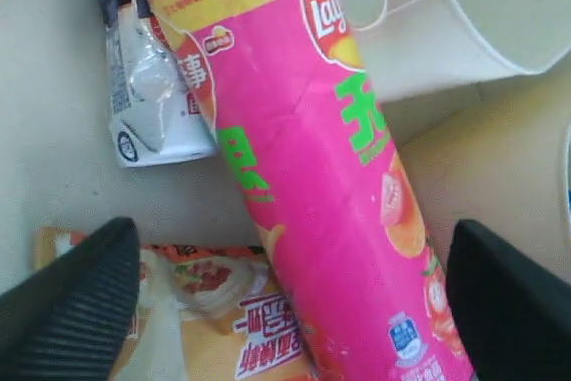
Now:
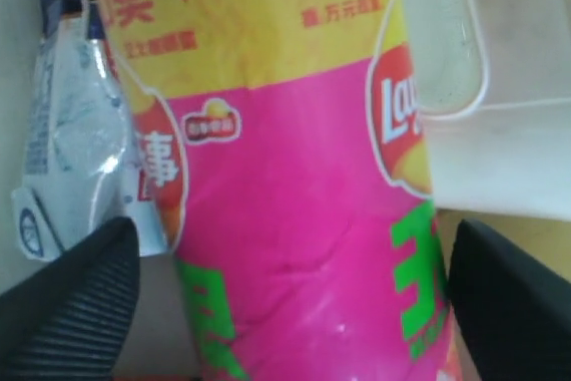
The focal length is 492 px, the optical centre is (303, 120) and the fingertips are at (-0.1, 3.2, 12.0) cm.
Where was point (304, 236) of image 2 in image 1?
[281, 95]
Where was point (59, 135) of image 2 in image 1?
[133, 81]
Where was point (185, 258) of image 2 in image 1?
[221, 125]
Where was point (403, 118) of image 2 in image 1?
[329, 23]
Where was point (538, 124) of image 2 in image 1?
[419, 15]
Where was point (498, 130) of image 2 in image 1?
[401, 27]
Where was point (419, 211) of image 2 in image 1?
[353, 78]
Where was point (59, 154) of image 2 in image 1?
[135, 93]
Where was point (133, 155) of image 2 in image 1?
[180, 86]
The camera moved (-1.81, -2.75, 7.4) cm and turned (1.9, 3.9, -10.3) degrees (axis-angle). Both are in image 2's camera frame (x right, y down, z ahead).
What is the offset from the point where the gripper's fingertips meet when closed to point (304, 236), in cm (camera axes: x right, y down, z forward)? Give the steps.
Same point in image 1: (281, 95)
Lens distortion: small
With the camera's turn undone = (281, 95) rotated by (-1.9, -3.9, 10.3) degrees = (251, 105)
Parallax in y = 105 − 236 = -131 px
Pixels from centre = 105 − 120 = -15 px
Depth = (focal length × move down − pixels from centre × move ahead) ÷ parallax = (492 × (-2.75) − (-15) × 7.4) ÷ (-131) = (-1353 − (-111)) ÷ (-131) = -1242 ÷ (-131) = 9.5 cm
Right of the camera = (x − centre x) × depth ÷ focal length = (304 − 303) × 9.5 ÷ 492 = 0.0 cm
Down from the camera = (y − centre y) × depth ÷ focal length = (236 − 120) × 9.5 ÷ 492 = 2.2 cm
From the fingertips = (right, down, depth) − fingertips = (0.0, 2.2, 9.5) − (-0.1, 3.2, 12.0) = (0.1, -1.0, -2.5) cm
Is that point where the fingertips would close? maybe
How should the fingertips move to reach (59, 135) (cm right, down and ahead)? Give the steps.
Same point in image 1: (133, 81)
Lens distortion: small
With the camera's turn undone = (133, 81) rotated by (-1.9, -3.9, 10.3) degrees = (104, 63)
Parallax in y = 63 − 135 = -72 px
Pixels from centre = 63 − 120 = -57 px
Depth = (focal length × move down − pixels from centre × move ahead) ÷ parallax = (492 × (-2.75) − (-57) × 7.4) ÷ (-72) = (-1353 − (-421.8)) ÷ (-72) = -931.2 ÷ (-72) = 12.9 cm
Right of the camera = (x − centre x) × depth ÷ focal length = (59 − 303) × 12.9 ÷ 492 = -6.4 cm
Down from the camera = (y − centre y) × depth ÷ focal length = (135 − 120) × 12.9 ÷ 492 = 0.4 cm
From the fingertips = (right, down, depth) − fingertips = (-6.4, 0.4, 12.9) − (-0.1, 3.2, 12.0) = (-6.3, -2.8, 0.9) cm
Is that point where the fingertips would close? no
